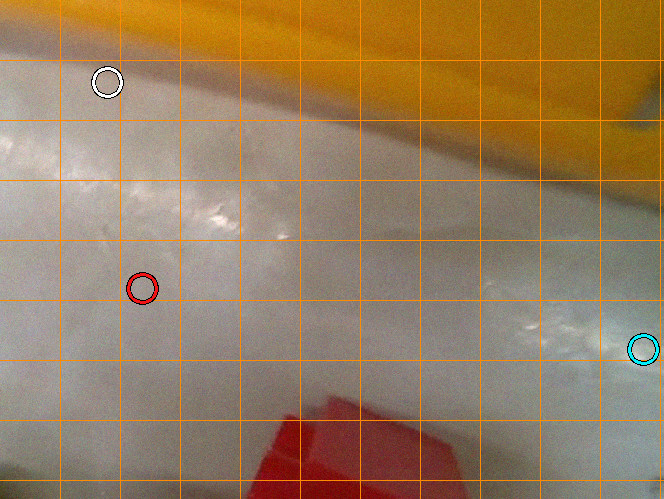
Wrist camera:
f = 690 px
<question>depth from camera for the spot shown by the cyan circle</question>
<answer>10 cm</answer>
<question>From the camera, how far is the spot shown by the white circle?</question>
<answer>10 cm</answer>
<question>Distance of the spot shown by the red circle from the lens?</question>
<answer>10 cm</answer>
